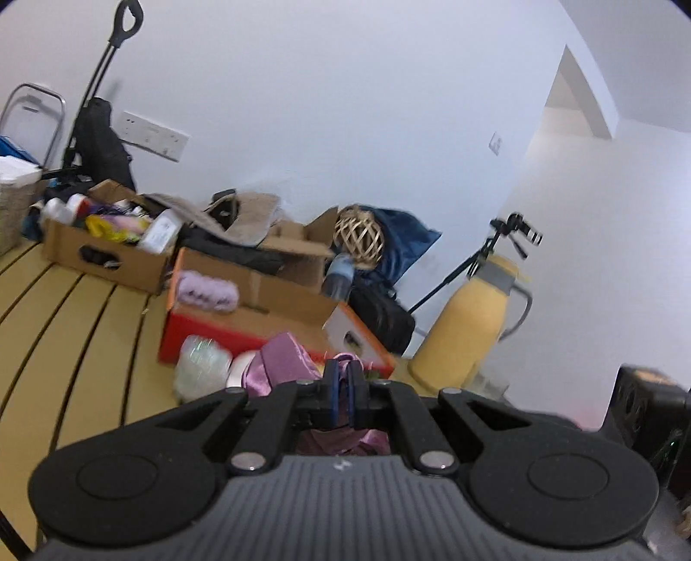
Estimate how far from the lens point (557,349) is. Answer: 71.7 in
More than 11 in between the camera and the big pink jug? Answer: no big pink jug visible
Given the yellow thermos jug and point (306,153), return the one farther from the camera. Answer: point (306,153)
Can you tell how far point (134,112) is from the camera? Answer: 28.8 in
